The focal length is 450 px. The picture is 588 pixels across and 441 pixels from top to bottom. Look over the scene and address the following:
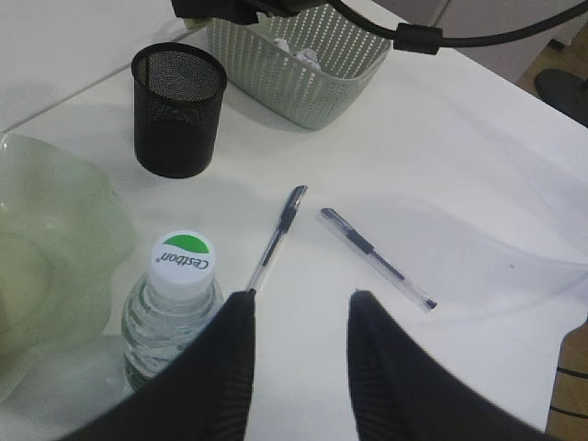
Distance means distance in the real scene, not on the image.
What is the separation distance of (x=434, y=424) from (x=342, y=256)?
15.92 inches

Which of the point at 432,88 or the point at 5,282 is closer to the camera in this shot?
the point at 5,282

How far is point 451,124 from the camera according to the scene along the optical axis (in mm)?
660

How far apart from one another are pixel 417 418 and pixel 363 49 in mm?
593

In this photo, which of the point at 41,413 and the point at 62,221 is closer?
the point at 41,413

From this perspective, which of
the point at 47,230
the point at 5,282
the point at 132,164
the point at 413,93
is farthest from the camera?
the point at 413,93

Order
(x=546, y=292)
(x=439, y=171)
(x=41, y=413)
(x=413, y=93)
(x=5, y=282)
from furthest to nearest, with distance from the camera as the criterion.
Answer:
1. (x=413, y=93)
2. (x=439, y=171)
3. (x=546, y=292)
4. (x=5, y=282)
5. (x=41, y=413)

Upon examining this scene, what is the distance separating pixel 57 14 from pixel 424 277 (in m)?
0.54

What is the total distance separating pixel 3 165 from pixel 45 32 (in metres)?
0.24

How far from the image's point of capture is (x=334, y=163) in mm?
545

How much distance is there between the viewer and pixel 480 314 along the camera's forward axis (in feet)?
1.55

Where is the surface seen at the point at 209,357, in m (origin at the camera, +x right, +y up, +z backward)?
(-0.016, -0.028, -0.084)

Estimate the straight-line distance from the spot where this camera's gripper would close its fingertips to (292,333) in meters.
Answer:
0.29

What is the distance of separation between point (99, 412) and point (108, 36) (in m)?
0.44

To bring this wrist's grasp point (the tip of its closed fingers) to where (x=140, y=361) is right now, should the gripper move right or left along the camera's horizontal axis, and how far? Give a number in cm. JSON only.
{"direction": "left", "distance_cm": 9.2}

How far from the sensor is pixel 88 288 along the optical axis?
35.8 centimetres

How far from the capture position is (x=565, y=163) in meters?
0.68

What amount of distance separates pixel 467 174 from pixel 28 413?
21.16 inches

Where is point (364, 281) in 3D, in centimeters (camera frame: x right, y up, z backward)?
(7.0, -7.7, -45.6)

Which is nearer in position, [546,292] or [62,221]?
[62,221]

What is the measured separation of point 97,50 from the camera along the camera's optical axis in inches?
21.42

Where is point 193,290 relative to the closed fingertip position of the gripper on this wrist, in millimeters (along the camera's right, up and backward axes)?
(-51, -9, -98)

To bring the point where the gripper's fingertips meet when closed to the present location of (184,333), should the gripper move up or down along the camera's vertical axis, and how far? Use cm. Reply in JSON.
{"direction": "down", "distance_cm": 3.6}

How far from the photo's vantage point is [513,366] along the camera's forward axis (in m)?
0.45

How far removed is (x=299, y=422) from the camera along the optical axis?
361mm

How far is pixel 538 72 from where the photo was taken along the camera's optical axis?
8.238 feet

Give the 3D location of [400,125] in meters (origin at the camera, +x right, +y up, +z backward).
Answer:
(0.146, 0.111, -0.626)
